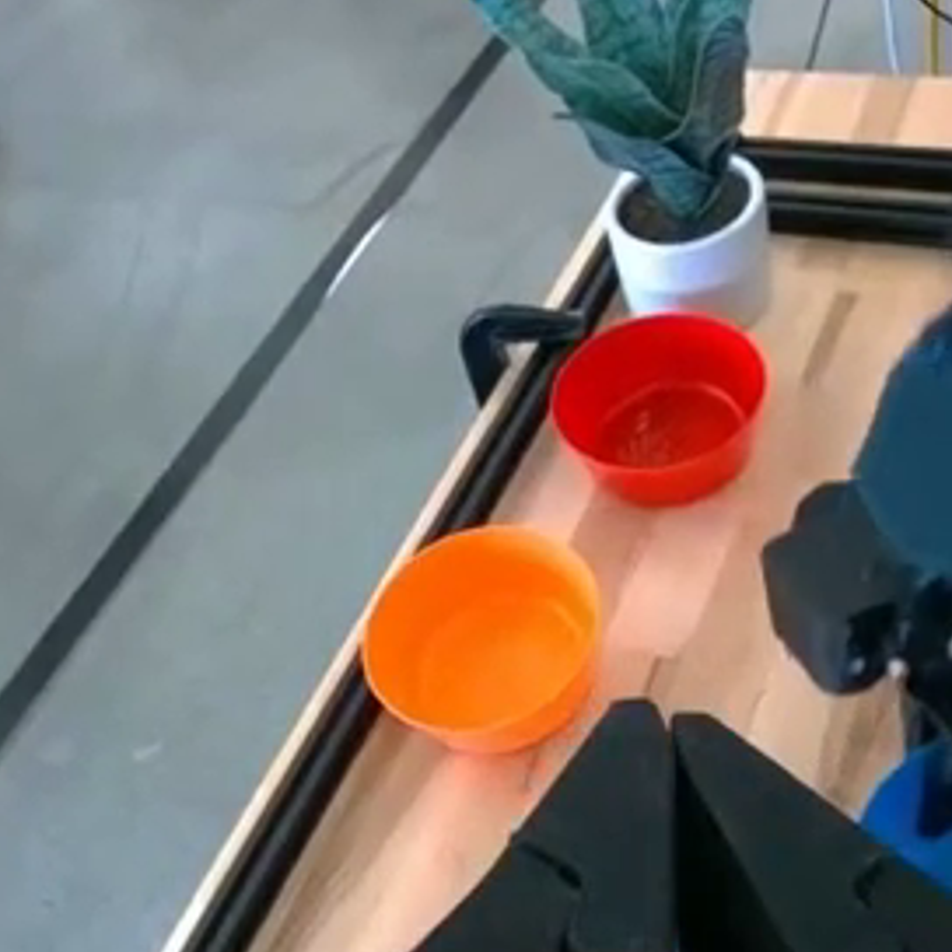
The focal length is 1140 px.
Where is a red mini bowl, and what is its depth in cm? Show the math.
Position in the image: (663, 379)
Opposite edges: (558, 381), (752, 430)
Apparent span = sqrt((752 - 558)**2 + (430 - 381)**2) = 200 px
Real span ~ 11.3 cm
Depth = focal length * real span / apparent span = 1140 * 11.3 / 200 = 64.4 cm
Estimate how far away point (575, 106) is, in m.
0.588
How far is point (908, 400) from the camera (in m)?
0.269
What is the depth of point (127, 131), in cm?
287.7
